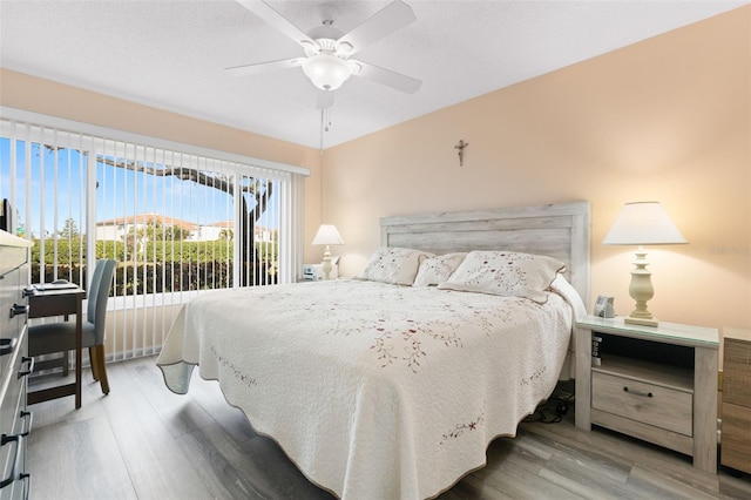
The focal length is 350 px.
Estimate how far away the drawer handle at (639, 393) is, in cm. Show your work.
Endpoints: (622, 389), (653, 396)
True size ≈ 16.9 cm
Apparent size = √((653 − 622)² + (396 − 389)²) = 32 px
Depth = focal length × true size ÷ apparent size = 350 × 16.9 ÷ 32 = 184.8 cm
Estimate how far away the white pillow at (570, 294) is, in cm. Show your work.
Endpoints: (554, 278), (585, 317)
True size ≈ 33.8 cm
Apparent size = √((585 − 554)² + (317 − 278)²) = 50 px
Depth = focal length × true size ÷ apparent size = 350 × 33.8 ÷ 50 = 236.6 cm
